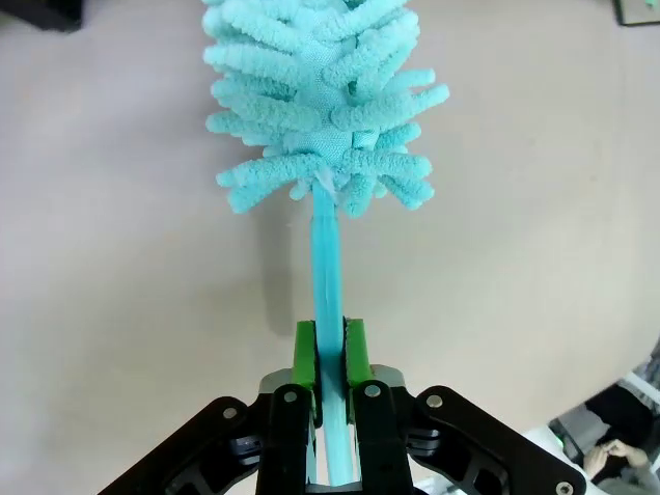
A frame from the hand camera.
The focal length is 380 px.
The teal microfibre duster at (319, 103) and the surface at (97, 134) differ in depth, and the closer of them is the teal microfibre duster at (319, 103).
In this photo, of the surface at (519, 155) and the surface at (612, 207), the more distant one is the surface at (612, 207).
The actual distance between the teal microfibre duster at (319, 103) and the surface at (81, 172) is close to 14.0 centimeters.
